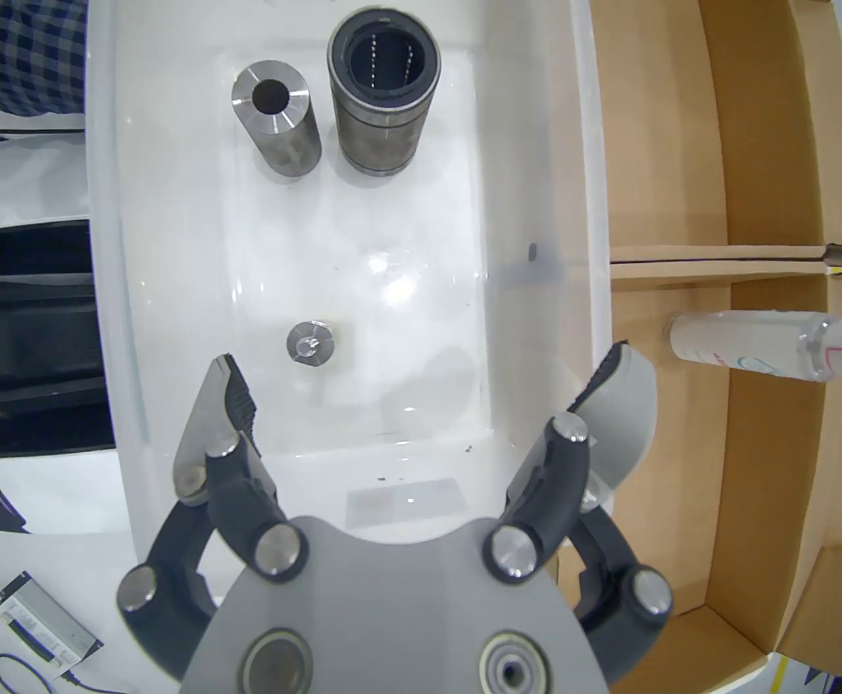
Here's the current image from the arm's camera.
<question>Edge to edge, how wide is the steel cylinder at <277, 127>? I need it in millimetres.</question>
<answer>35 millimetres</answer>
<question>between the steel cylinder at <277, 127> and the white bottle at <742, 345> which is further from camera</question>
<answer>the white bottle</answer>
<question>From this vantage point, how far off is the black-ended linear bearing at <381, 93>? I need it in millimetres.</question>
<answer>137 millimetres</answer>
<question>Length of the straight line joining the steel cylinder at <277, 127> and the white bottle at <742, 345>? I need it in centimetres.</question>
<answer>29.8 centimetres</answer>
